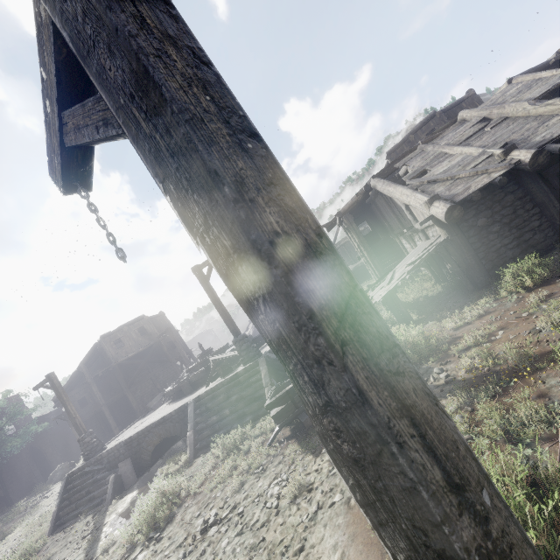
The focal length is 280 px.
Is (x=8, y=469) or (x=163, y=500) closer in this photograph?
(x=163, y=500)

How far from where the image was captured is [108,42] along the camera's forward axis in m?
0.86

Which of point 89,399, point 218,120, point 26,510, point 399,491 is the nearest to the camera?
point 399,491

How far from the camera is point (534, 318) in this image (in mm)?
5637

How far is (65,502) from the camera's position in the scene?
12.4 meters

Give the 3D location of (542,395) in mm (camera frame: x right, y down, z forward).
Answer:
(3640, 1610, 3889)

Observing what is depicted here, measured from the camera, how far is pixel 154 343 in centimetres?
2903

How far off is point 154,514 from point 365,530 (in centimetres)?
612

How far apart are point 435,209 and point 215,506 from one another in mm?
10029

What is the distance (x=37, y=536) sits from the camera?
1218cm

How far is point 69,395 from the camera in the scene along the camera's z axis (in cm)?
2788

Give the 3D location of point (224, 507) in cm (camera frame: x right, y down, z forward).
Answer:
(-119, 488, 599)

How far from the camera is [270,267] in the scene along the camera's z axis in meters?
0.75

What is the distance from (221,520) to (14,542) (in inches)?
695

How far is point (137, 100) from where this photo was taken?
866 millimetres

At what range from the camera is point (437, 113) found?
21.2 meters

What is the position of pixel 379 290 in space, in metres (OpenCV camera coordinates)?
(3.85, 0.39, 10.84)

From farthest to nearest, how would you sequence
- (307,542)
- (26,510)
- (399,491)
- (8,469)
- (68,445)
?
(68,445) → (8,469) → (26,510) → (307,542) → (399,491)

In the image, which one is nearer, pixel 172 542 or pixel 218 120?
pixel 218 120

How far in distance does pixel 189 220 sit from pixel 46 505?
27.6 m

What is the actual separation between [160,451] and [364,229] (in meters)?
31.2

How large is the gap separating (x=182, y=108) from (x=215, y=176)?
23 centimetres

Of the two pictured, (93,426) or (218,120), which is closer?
(218,120)
